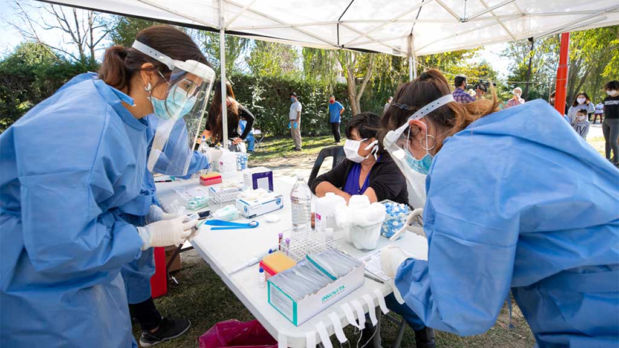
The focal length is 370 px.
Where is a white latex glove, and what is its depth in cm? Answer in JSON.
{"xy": [166, 232], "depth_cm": 92.8}
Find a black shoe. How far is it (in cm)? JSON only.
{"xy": [164, 331], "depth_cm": 136.9}
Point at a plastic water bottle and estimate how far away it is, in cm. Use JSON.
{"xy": [301, 206], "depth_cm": 115.1}
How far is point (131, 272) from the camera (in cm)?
124.5
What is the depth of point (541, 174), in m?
0.61
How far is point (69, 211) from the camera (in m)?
0.68
